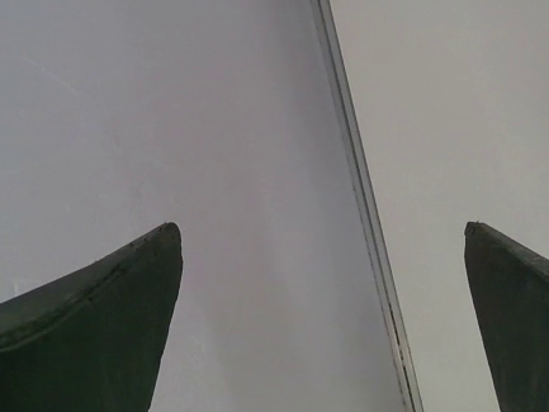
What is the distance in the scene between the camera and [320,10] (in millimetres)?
566

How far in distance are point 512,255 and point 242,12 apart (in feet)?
1.557

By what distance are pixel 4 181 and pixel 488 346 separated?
1.180 feet

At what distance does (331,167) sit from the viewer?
0.585 meters

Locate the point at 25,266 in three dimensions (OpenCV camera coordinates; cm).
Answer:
(-18.0, 4.4, 38.4)

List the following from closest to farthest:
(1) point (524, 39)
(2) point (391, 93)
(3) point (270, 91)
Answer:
1. (1) point (524, 39)
2. (2) point (391, 93)
3. (3) point (270, 91)

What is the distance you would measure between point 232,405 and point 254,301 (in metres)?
0.097

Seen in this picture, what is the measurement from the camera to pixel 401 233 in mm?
515

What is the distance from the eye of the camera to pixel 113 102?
0.430 metres

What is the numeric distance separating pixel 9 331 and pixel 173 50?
0.427 m

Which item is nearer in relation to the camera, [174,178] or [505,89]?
[505,89]

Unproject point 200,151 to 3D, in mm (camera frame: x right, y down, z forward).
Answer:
(-69, -53, 479)

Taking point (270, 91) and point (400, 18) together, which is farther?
point (270, 91)

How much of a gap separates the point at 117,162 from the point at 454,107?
0.300 metres

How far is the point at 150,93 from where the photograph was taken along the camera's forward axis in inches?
17.76

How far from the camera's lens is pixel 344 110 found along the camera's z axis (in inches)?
22.94

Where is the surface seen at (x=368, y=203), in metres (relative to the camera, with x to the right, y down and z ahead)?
(0.108, -0.003, 0.560)

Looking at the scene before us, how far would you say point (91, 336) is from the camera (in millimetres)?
98

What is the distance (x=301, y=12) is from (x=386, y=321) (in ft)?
1.290

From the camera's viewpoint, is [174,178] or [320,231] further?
[320,231]

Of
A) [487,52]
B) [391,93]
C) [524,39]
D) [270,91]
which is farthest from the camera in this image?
[270,91]

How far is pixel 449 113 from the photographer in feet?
1.437

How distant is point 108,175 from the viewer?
424 mm
